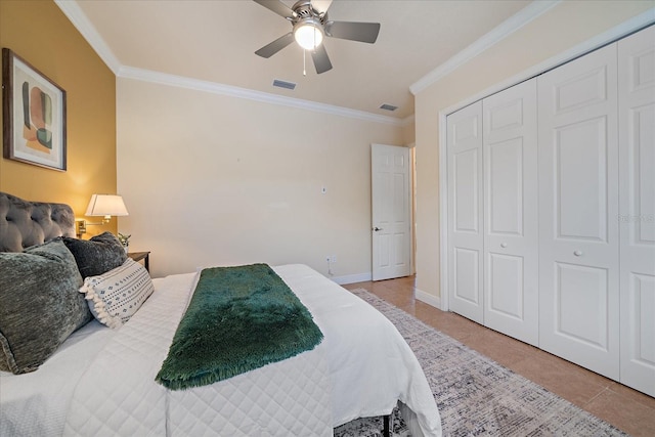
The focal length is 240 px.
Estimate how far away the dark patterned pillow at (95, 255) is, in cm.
137.6
